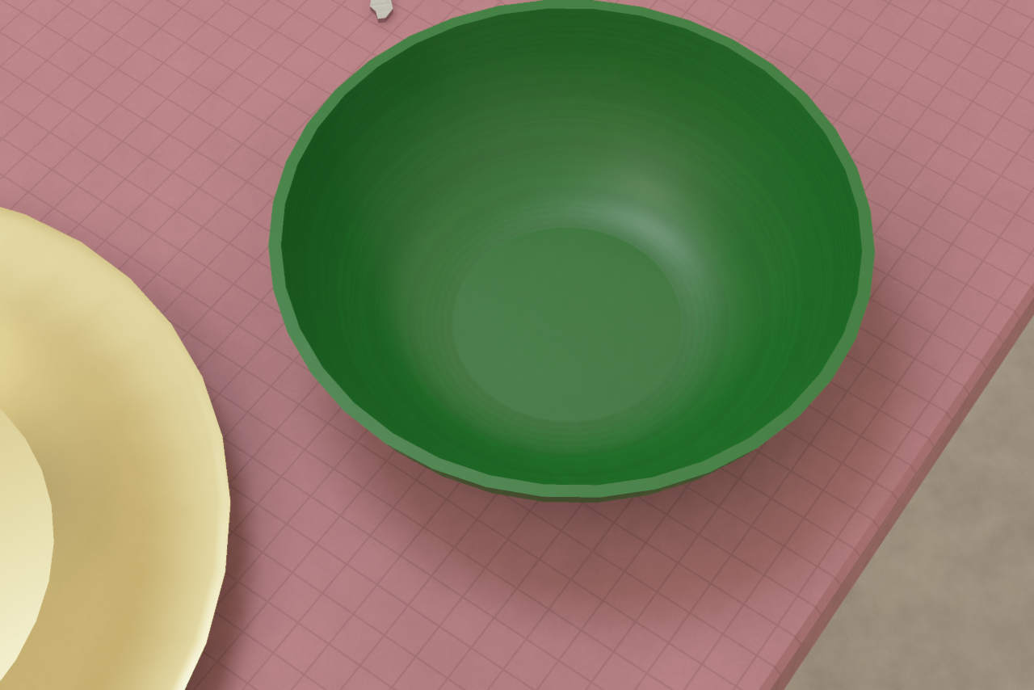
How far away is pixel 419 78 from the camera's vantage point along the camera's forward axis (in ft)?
1.558

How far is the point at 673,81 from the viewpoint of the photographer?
0.481 metres

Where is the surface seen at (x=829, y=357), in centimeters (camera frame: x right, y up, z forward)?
(7.1, -0.3, 42.1)

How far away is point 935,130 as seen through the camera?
512 mm

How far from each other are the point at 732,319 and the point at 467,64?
0.313 feet

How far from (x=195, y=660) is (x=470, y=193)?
14.7cm

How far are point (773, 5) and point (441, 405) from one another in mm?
167

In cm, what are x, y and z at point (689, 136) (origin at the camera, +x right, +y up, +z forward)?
(4.5, 5.5, 48.4)

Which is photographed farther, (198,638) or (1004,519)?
(1004,519)

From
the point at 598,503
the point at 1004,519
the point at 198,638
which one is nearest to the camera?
the point at 198,638

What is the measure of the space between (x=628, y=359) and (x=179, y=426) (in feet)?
0.372

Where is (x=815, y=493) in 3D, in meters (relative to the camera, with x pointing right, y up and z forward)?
(0.073, -0.036, 0.453)

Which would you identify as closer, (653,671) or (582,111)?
(653,671)

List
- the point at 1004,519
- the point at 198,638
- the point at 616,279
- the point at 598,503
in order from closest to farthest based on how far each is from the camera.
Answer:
the point at 198,638 → the point at 598,503 → the point at 616,279 → the point at 1004,519

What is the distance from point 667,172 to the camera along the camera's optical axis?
48.8cm

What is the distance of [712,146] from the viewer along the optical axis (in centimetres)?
48.1

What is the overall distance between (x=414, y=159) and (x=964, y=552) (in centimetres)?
104.6

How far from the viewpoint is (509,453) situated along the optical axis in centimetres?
44.9

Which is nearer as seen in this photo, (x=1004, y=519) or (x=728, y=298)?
(x=728, y=298)

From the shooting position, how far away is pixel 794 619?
43.6cm

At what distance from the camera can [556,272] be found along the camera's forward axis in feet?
1.584

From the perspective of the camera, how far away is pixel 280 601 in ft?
1.440

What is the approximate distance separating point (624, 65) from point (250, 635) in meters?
0.175
